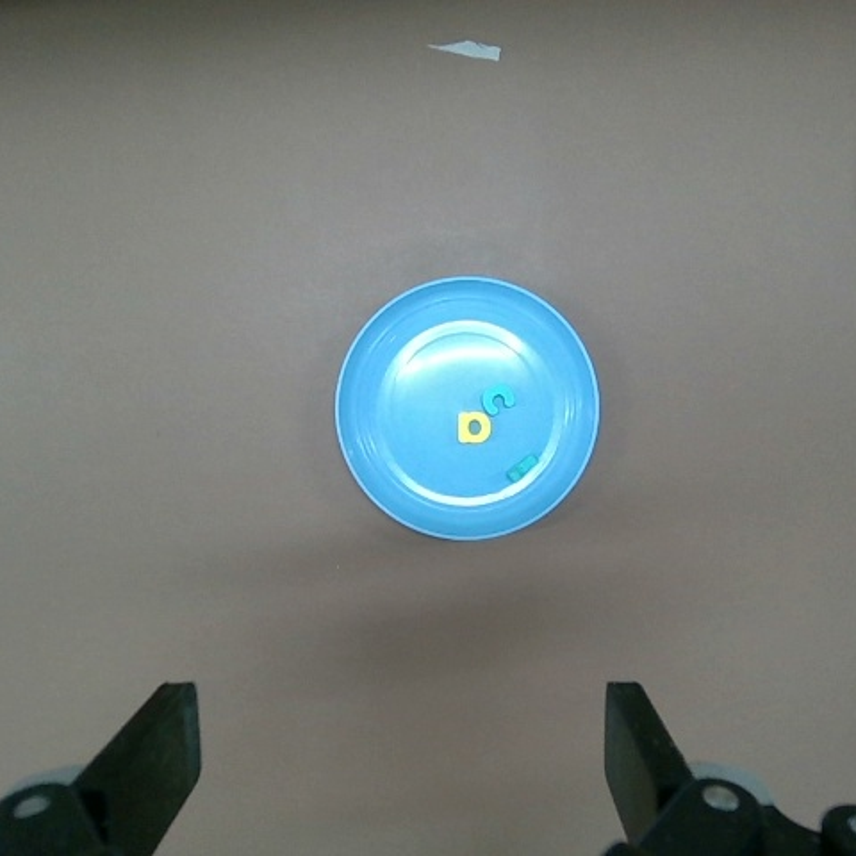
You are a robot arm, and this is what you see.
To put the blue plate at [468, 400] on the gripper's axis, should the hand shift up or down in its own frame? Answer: Up.
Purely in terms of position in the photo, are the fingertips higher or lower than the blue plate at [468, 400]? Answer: Lower.
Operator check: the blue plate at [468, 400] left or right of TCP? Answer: Right.
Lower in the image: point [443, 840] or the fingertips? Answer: Point [443, 840].
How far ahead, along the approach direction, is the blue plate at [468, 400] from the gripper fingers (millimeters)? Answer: 379 mm.
